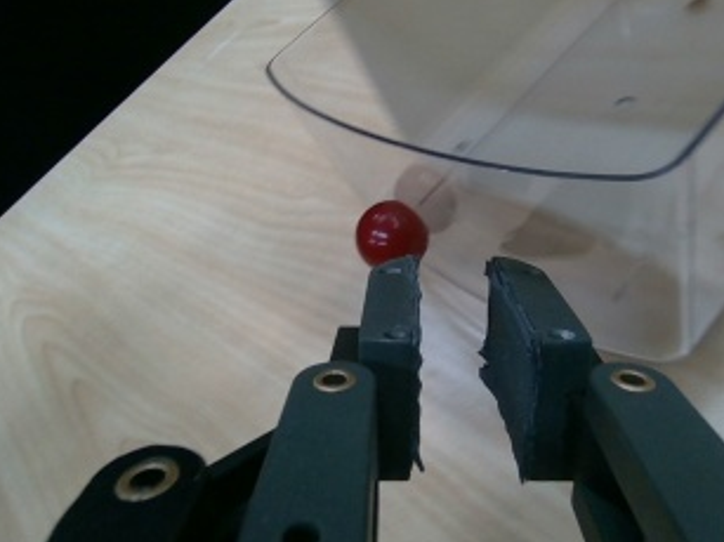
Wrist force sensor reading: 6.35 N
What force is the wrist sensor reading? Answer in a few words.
6.35 N
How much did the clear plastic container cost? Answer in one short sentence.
I can't tell its price from the photo.
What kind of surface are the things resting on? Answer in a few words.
Light wood-grain surface
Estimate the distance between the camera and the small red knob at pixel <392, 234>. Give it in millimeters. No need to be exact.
160 mm
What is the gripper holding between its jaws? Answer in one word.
Nothing
